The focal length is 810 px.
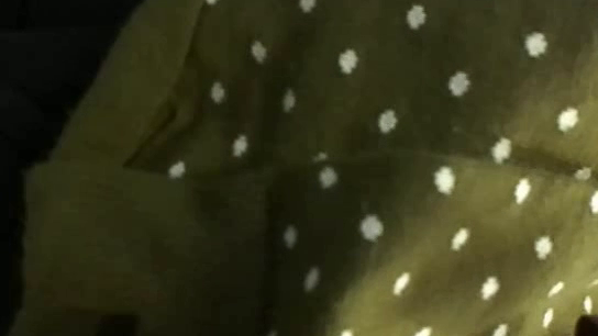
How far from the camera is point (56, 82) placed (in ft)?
0.655

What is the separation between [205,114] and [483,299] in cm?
7.1

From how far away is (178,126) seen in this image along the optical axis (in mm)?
180

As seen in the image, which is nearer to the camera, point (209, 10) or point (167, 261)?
point (167, 261)

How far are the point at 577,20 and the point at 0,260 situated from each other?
139 millimetres

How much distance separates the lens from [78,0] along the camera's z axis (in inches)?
9.47

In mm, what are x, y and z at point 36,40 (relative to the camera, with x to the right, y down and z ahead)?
(-68, -33, 205)

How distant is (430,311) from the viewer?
153 mm

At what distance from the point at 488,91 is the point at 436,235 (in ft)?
0.102

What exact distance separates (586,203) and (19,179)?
13.0cm

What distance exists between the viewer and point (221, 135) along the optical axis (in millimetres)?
176

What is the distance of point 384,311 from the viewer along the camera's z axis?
14.6cm

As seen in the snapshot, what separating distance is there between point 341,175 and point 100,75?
6.3 centimetres

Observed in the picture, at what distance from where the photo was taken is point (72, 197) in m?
0.159

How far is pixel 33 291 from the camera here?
156 millimetres

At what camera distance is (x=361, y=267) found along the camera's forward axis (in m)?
0.143

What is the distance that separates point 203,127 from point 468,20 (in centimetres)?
5.9

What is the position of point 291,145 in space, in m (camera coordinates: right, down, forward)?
(-0.002, -0.004, 0.167)

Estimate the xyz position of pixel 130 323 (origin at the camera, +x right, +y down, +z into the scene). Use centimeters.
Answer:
(-3.1, 2.9, 14.4)
